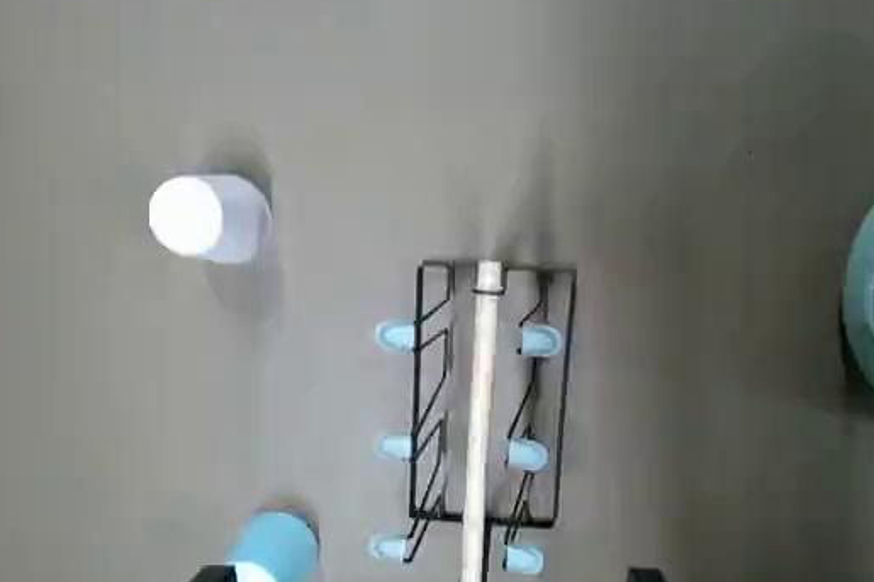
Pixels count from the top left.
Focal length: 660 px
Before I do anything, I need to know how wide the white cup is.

Approx. 2.5 in

